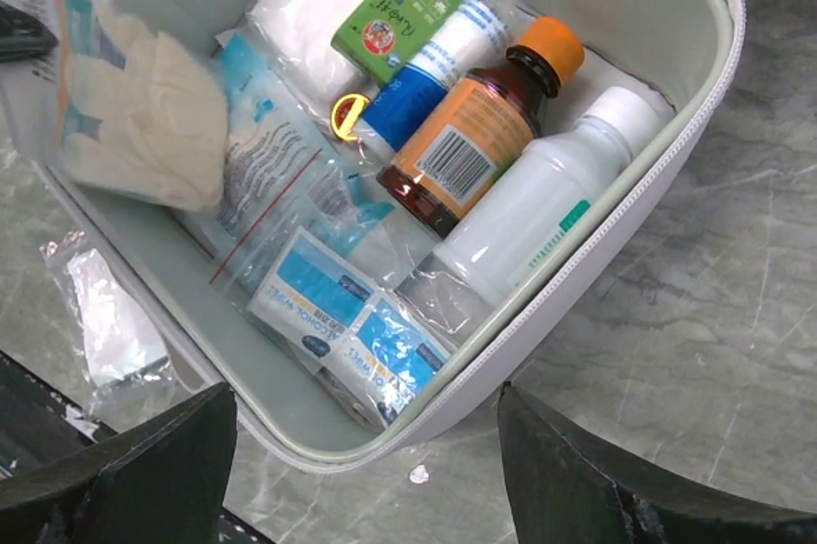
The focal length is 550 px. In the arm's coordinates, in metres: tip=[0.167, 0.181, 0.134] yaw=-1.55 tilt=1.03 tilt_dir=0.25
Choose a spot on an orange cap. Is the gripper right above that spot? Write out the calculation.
Orange cap: pixel (548, 37)
Spot straight below the gripper: (418, 394)
Gap right in the image ~ 0.045 m
Gap up in the image ~ 0.148 m
Image right, in the arm's axes = (cos(yaw), sin(yaw)) = (cos(-1.55), sin(-1.55)) = (0.021, -1.000)
Image up, in the arm's axes = (-sin(yaw), cos(yaw)) = (1.000, 0.021)
Move = gap right * image right + gap up * image up = 0.045 * (0.021, -1.000) + 0.148 * (1.000, 0.021) = (0.149, -0.042) m
Target = tip + move = (0.167, 0.181) + (0.149, -0.042) = (0.316, 0.139) m
Length of the move = sqrt(0.149**2 + (-0.042)**2) = 0.155 m
Lined up (within 0.02 m)? 0.155 >= 0.02, so no
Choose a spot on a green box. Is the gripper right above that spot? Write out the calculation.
Green box: pixel (384, 33)
Spot straight below the gripper: (418, 394)
Gap right in the image ~ -0.028 m
Gap up in the image ~ 0.169 m
Image right, in the arm's axes = (cos(yaw), sin(yaw)) = (cos(-1.55), sin(-1.55)) = (0.021, -1.000)
Image up, in the arm's axes = (-sin(yaw), cos(yaw)) = (1.000, 0.021)
Move = gap right * image right + gap up * image up = -0.028 * (0.021, -1.000) + 0.169 * (1.000, 0.021) = (0.168, 0.032) m
Target = tip + move = (0.167, 0.181) + (0.168, 0.032) = (0.335, 0.213) m
Length of the move = sqrt(0.168**2 + 0.032**2) = 0.171 m
Lined up (within 0.02 m)? 0.171 >= 0.02, so no
